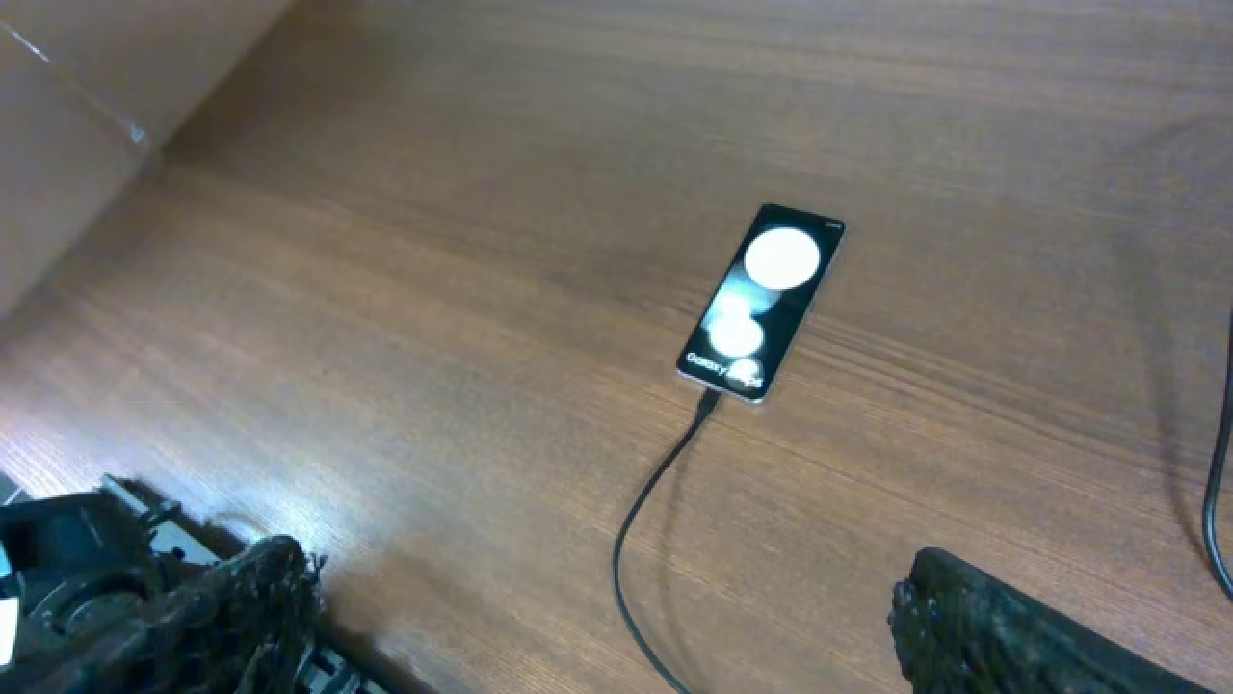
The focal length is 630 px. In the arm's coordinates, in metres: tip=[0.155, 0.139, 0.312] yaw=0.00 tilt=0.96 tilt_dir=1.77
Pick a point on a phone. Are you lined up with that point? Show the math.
Phone: at (729, 359)
Where the gripper would land if lowered vertically: (757, 660)
Gap right in the picture ≈ 0.000 m
Gap up in the picture ≈ 0.199 m
Picture right, in the arm's axes = (cos(yaw), sin(yaw)) = (cos(0.00), sin(0.00)) = (1.000, 0.000)
Picture up, in the arm's axes = (-sin(yaw), cos(yaw)) = (0.000, 1.000)
Move = gap right × picture right + gap up × picture up = 0.000 × (1.000, 0.000) + 0.199 × (0.000, 1.000) = (0.000, 0.199) m
New position = tip + move = (0.155, 0.139) + (0.000, 0.199) = (0.155, 0.338) m
Length of the move = √(0.000² + 0.199²) = 0.199 m
Lined up (within 0.02 m)? 0.199 ≥ 0.02, so no
